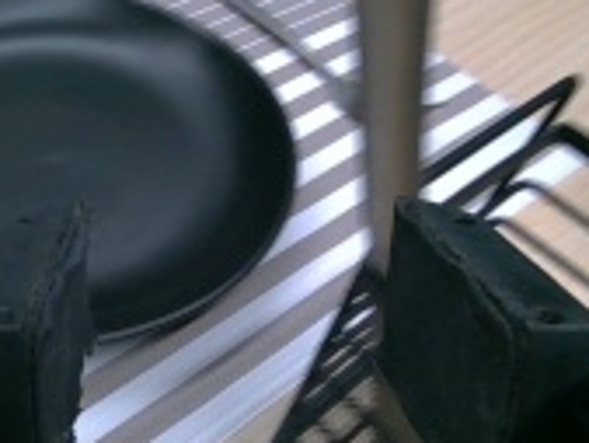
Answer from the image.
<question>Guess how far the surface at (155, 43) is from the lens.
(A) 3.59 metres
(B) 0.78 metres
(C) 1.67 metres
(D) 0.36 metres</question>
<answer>D</answer>
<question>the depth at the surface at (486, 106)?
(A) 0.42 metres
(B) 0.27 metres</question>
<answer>A</answer>
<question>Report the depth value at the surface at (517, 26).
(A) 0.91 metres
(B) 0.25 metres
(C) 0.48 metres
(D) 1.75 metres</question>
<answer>C</answer>
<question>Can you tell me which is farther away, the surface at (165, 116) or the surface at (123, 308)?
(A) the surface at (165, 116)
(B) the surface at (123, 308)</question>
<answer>A</answer>
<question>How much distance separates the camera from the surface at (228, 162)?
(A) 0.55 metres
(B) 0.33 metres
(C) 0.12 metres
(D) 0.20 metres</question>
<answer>B</answer>
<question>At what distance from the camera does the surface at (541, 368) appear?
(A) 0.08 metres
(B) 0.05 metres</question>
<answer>A</answer>
